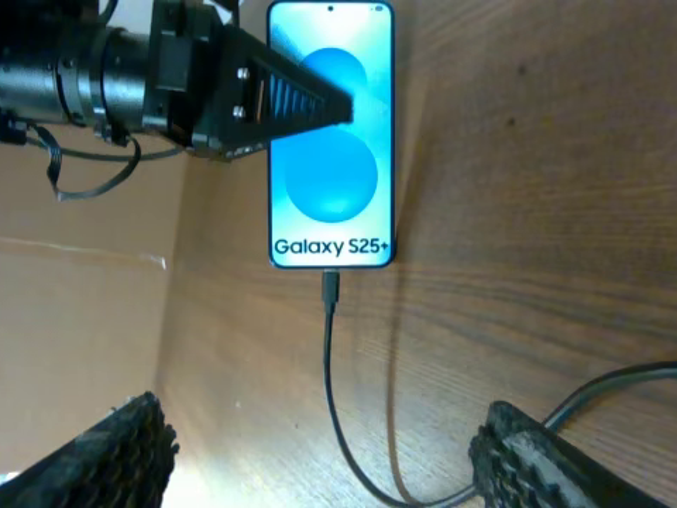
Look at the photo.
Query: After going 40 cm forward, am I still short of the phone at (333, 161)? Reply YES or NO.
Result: NO
